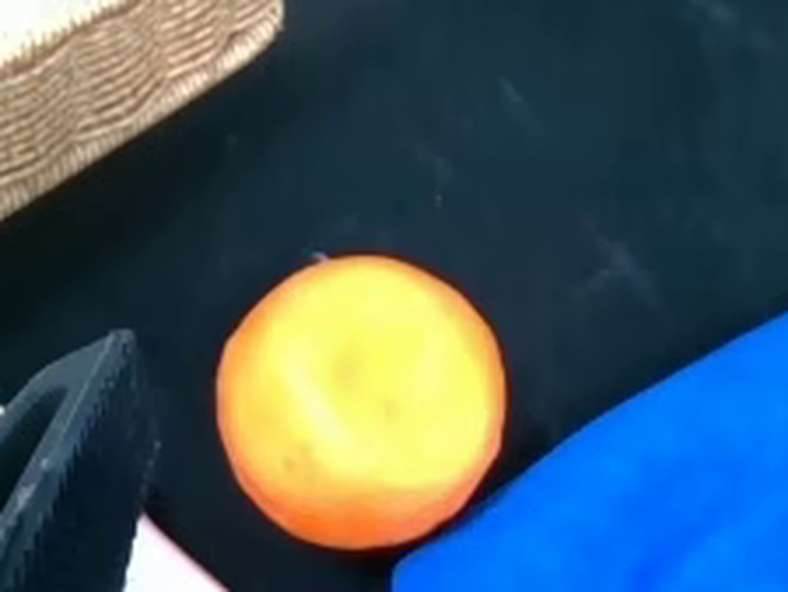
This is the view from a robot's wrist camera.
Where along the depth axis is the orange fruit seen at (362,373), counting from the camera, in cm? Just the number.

27.2

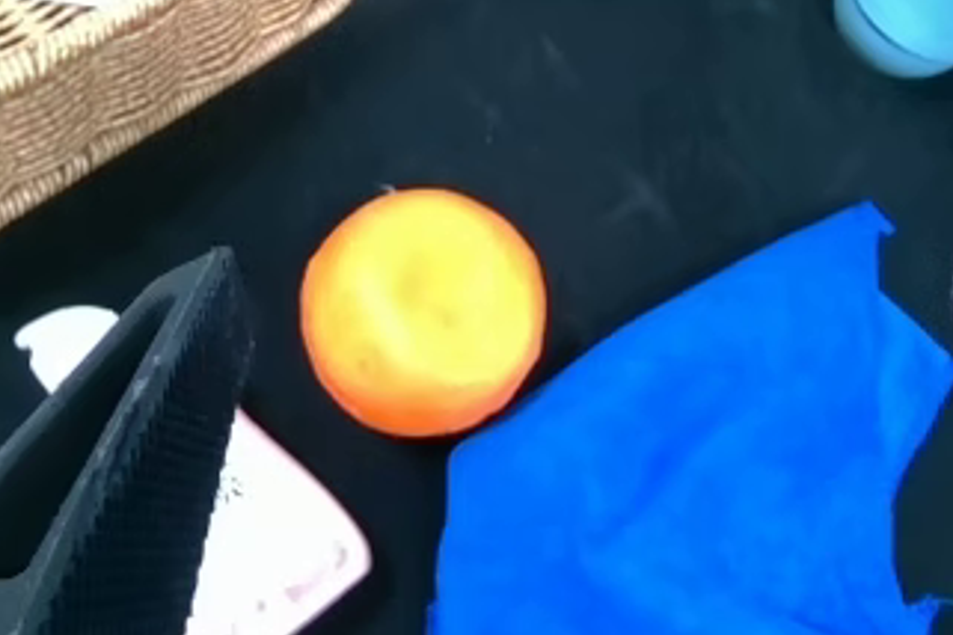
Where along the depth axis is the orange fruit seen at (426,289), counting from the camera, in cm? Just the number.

27.2

